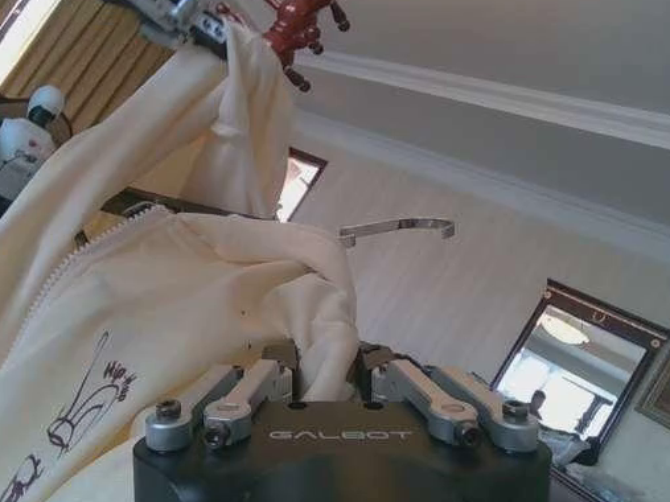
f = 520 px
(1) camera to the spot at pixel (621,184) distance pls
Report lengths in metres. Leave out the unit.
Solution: 3.21
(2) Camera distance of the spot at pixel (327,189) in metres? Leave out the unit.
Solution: 4.95
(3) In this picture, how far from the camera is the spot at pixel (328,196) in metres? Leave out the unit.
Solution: 4.91
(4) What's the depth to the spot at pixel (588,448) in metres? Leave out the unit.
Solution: 2.96
